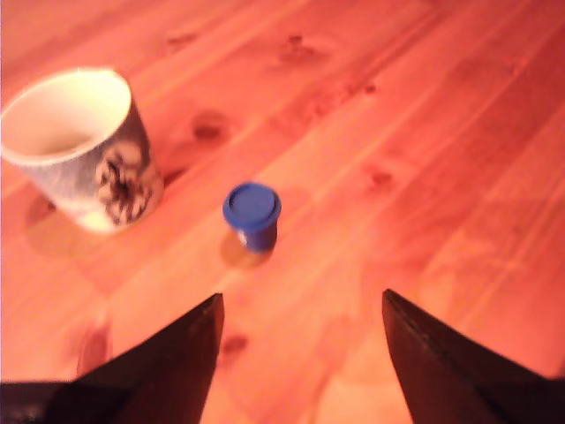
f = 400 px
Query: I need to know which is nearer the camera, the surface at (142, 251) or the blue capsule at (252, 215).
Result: blue capsule at (252, 215)
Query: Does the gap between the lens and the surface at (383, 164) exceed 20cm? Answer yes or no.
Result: Yes.
